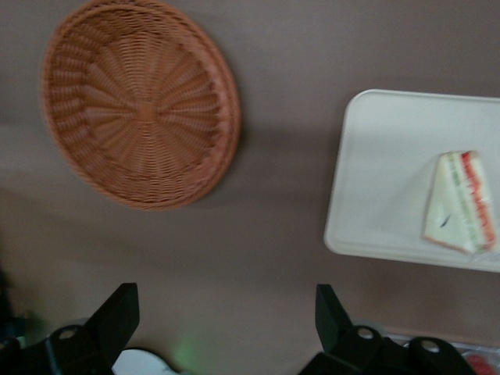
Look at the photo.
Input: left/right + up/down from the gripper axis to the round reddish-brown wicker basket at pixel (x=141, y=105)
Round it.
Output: 6 in to the left, 5 in up
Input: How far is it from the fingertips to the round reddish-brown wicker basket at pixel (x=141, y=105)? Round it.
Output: 15 in
